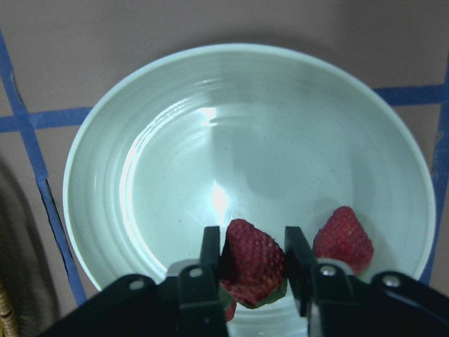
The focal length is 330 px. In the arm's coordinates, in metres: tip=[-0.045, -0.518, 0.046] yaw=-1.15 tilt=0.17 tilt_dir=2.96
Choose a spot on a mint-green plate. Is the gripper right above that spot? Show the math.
Mint-green plate: at (262, 135)
Going straight down, the gripper lands at: (253, 247)
Gap right in the picture ≈ 0.003 m
Gap up in the picture ≈ 0.046 m
Picture right, in the arm's axes = (cos(yaw), sin(yaw)) = (cos(-1.15), sin(-1.15)) = (0.408, -0.913)
Picture up, in the arm's axes = (-sin(yaw), cos(yaw)) = (0.913, 0.408)
Move = gap right · picture right + gap up · picture up = 0.003 · (0.408, -0.913) + 0.046 · (0.913, 0.408) = (0.043, 0.016) m
Goal = tip + move = (-0.045, -0.518) + (0.043, 0.016) = (-0.002, -0.502) m
Distance to move = √(0.043² + 0.016²) = 0.046 m
Lined up (within 0.02 m)? 0.046 ≥ 0.02, so no
